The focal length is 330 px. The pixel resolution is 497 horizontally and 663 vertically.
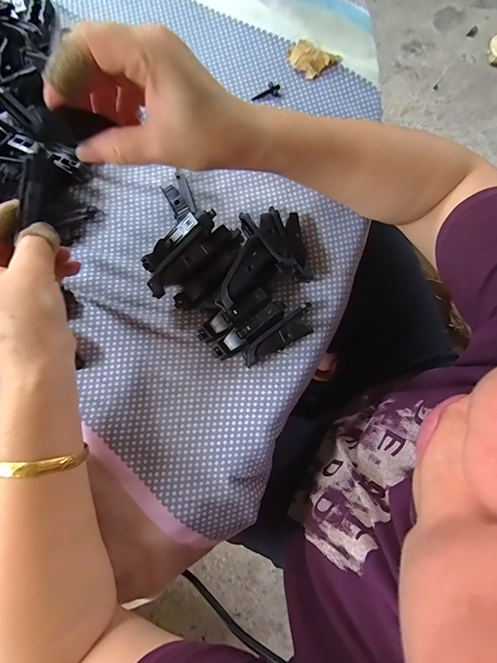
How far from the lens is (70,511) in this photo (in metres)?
0.215

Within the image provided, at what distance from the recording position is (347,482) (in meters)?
0.295

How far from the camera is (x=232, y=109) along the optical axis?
0.198m

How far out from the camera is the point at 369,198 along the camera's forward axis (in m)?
0.274

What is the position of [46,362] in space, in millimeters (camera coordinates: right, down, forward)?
(-120, 18, 194)

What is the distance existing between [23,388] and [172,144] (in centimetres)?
16.8

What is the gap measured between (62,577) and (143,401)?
0.120 m

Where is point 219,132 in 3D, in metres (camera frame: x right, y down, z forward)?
(-0.018, -0.120, 0.197)

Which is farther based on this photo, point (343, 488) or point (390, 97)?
point (390, 97)

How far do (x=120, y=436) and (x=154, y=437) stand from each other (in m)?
0.027

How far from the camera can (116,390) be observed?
0.901 ft

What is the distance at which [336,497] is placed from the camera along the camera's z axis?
0.286 m

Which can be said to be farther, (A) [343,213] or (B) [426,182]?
(A) [343,213]

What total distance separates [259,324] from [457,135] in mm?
1504

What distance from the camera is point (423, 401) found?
0.282 meters

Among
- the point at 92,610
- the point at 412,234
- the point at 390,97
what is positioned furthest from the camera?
the point at 390,97

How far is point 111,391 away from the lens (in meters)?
0.274

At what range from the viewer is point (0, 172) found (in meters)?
0.254

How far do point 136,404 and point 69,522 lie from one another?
9.0 centimetres

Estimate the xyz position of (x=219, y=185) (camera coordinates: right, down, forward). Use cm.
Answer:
(-2.7, -13.6, 30.6)

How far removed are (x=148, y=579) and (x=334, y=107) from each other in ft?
1.513

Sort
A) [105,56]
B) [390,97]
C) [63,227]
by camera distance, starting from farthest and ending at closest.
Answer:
1. [390,97]
2. [63,227]
3. [105,56]

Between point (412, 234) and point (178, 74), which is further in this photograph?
point (412, 234)
